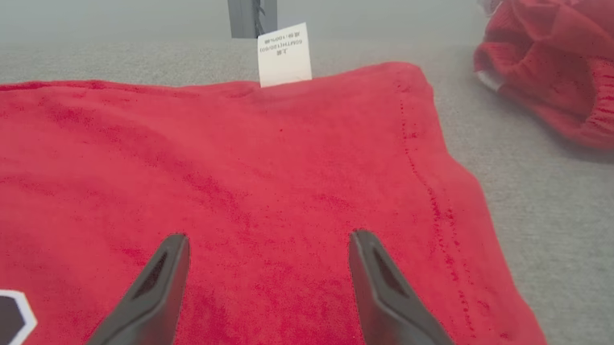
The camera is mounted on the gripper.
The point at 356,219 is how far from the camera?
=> Roughly 14.0cm
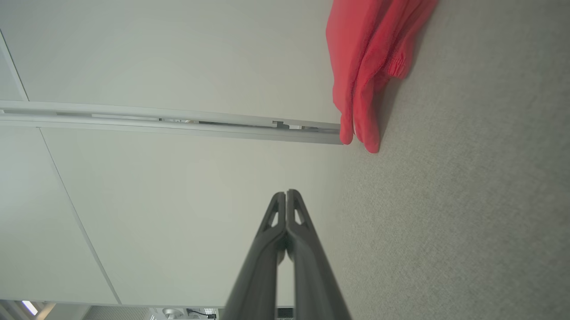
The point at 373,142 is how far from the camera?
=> Roughly 27.5cm
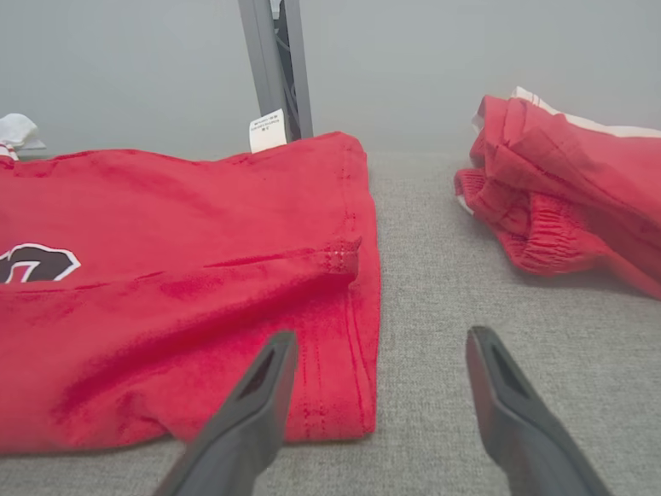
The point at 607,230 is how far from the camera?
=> Roughly 17.2cm
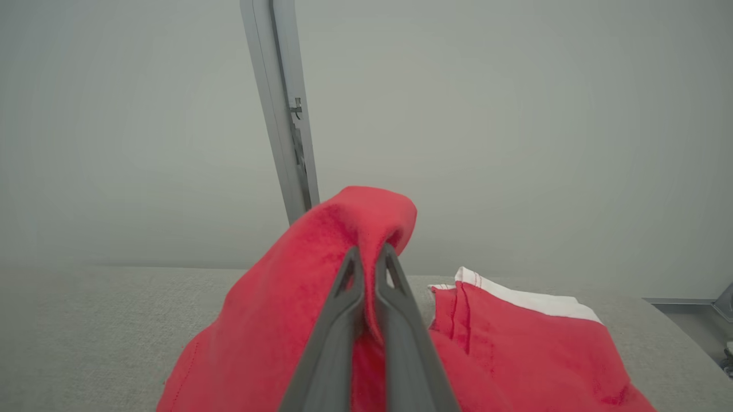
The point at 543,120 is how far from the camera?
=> Roughly 42.0cm
